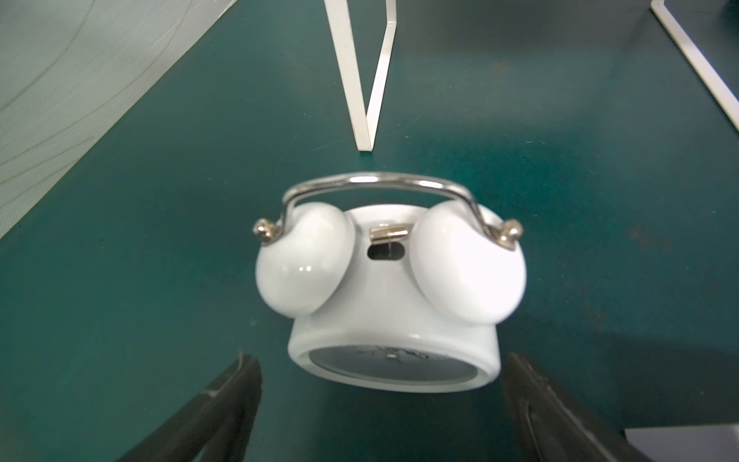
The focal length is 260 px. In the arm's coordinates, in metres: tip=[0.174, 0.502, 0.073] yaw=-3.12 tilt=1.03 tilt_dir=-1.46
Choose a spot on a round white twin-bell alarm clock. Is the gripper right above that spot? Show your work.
Round white twin-bell alarm clock: pixel (396, 283)
Where the gripper would land: (398, 386)
Gap right in the image ≈ 0.007 m
Gap up in the image ≈ 0.024 m
Image right, in the arm's axes = (cos(yaw), sin(yaw)) = (cos(-3.12), sin(-3.12)) = (-1.000, -0.022)
Image up, in the arm's axes = (-sin(yaw), cos(yaw)) = (0.022, -1.000)
Move = gap right × image right + gap up × image up = 0.007 × (-1.000, -0.022) + 0.024 × (0.022, -1.000) = (-0.006, -0.024) m
Goal = tip + move = (0.174, 0.502) + (-0.006, -0.024) = (0.168, 0.478) m
Length of the move = √((-0.006)² + (-0.024)²) = 0.025 m
Lined up (within 0.02 m)? 0.025 ≥ 0.02, so no
